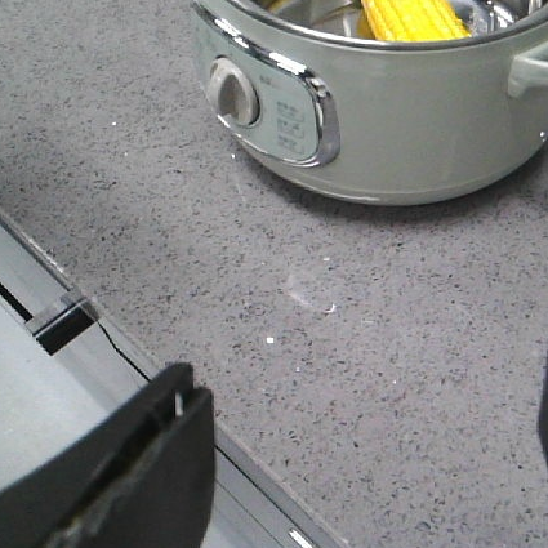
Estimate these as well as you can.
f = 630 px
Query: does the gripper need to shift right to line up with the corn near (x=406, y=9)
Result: yes
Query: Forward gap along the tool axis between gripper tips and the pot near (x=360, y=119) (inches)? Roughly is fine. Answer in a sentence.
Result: Depth-wise, along the approach, the pot near (x=360, y=119) lies in front of the fingers by 9 inches.
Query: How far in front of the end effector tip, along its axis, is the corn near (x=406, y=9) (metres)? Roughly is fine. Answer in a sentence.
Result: The forward distance from the fingertips along the gripper's axis to the corn near (x=406, y=9) is 0.32 metres.
